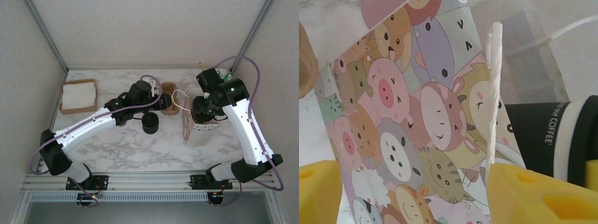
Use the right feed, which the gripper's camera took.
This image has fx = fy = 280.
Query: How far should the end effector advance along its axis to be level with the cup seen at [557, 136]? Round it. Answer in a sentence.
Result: For the fingertips to be even with the cup seen at [557, 136], the arm must advance 3 in.
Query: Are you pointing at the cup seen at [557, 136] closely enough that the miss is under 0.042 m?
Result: no
